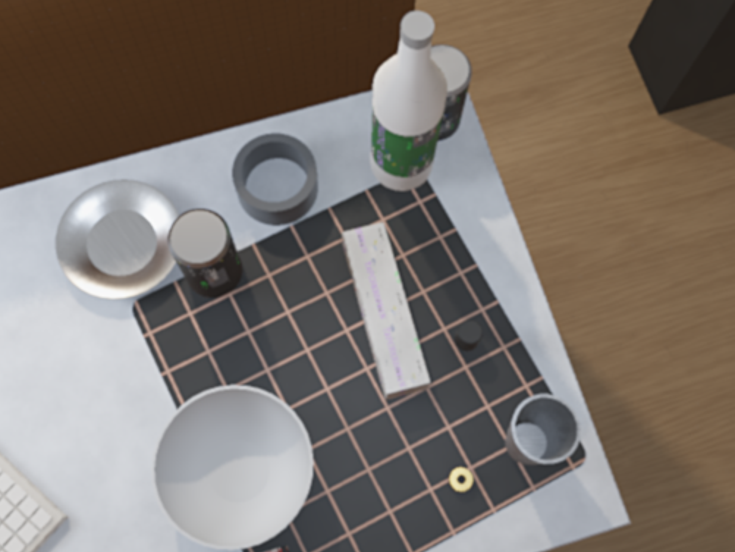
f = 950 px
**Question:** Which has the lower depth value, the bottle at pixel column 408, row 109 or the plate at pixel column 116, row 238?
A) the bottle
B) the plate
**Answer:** A

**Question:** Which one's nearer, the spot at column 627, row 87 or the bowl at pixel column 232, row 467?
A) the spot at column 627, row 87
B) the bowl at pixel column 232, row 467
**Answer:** B

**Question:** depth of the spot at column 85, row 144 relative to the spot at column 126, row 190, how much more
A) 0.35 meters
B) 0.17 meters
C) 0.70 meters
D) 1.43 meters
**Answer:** A

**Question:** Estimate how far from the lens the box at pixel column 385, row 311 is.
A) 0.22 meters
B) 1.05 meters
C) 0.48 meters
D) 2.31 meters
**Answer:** B

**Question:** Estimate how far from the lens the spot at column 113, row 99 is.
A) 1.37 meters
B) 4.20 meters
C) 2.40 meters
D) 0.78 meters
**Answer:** A

